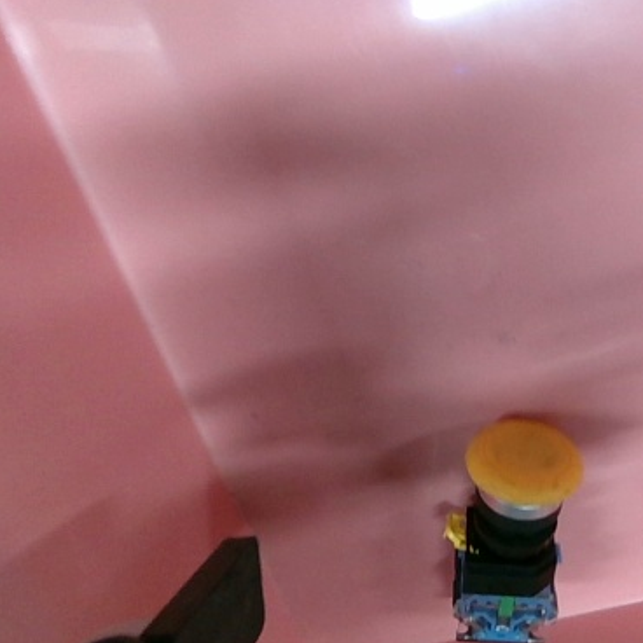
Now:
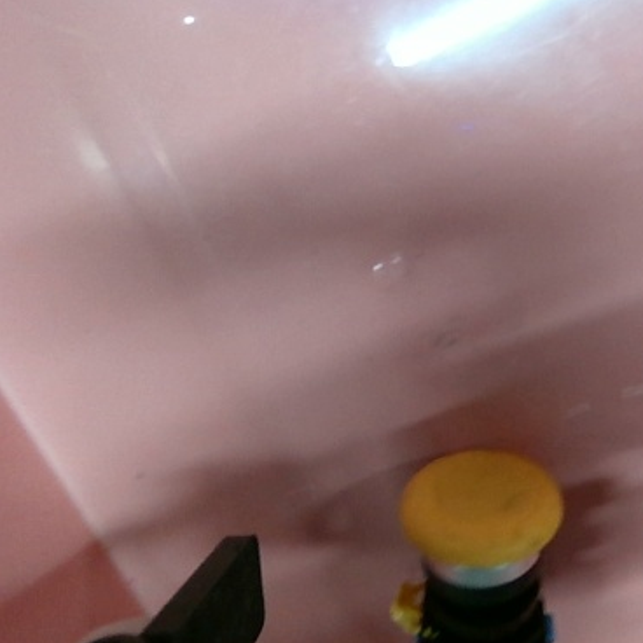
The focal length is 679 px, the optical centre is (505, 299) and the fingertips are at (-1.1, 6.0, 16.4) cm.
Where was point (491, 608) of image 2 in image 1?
[524, 535]
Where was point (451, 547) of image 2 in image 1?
[501, 488]
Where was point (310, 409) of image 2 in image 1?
[398, 378]
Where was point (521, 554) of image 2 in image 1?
[552, 497]
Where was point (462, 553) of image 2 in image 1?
[508, 493]
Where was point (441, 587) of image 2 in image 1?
[488, 514]
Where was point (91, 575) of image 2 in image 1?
[213, 504]
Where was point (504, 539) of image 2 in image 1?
[545, 487]
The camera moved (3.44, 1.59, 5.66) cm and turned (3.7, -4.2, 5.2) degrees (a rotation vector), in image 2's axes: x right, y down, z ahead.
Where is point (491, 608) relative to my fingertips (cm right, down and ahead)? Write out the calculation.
Same point in image 1: (524, 535)
Lens distortion: small
Without the rotation = (524, 535) rotated by (-3.7, 4.2, -5.2) degrees = (599, 582)
Parallax in x = 599 - 491 = 108 px
Pixels from centre = 599 - 505 = 94 px
Depth = (focal length * move right - pixels from centre * move ahead) / parallax = (679 * 3.44 - 94 * 5.66) / 108 = (2335.76 - 532.04) / 108 = 1803.72 / 108 = 16.7 cm
Right of the camera = (x - centre x) * depth / focal length = (491 - 505) * 16.7 / 679 = -0.3 cm
Down from the camera = (y - centre y) * depth / focal length = (608 - 299) * 16.7 / 679 = 7.6 cm
From the fingertips = (right, down, depth) - fingertips = (-0.3, 7.6, 16.7) - (-1.1, 6.0, 16.4) = (0.8, 1.6, 0.3) cm
Between the fingers? maybe
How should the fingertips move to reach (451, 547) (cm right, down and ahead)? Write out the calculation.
Same point in image 1: (501, 488)
Lens distortion: small
Without the rotation = (501, 488) rotated by (-3.7, 4.2, -5.2) degrees = (571, 534)
Parallax in x = 571 - 451 = 120 px
Pixels from centre = 571 - 505 = 66 px
Depth = (focal length * move right - pixels from centre * move ahead) / parallax = (679 * 3.44 - 66 * 5.66) / 120 = (2335.76 - 373.56) / 120 = 1962.2 / 120 = 16.4 cm
Right of the camera = (x - centre x) * depth / focal length = (451 - 505) * 16.4 / 679 = -1.3 cm
Down from the camera = (y - centre y) * depth / focal length = (547 - 299) * 16.4 / 679 = 6.0 cm
From the fingertips = (right, down, depth) - fingertips = (-1.3, 6.0, 16.4) - (-1.1, 6.0, 16.4) = (-0.2, 0.0, 0.0) cm
Between the fingers? yes
